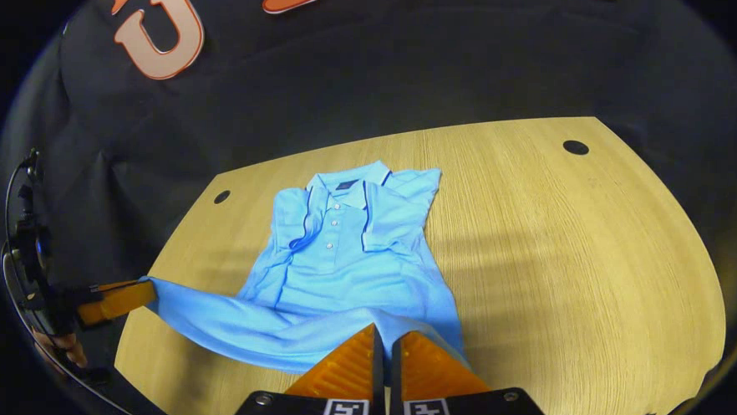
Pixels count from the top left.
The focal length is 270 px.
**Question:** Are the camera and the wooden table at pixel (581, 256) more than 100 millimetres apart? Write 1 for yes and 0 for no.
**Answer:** 1

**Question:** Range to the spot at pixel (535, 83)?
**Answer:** 402 millimetres.

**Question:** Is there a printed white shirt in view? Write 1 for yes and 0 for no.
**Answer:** 0

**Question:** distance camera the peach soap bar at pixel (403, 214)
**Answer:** Not visible.

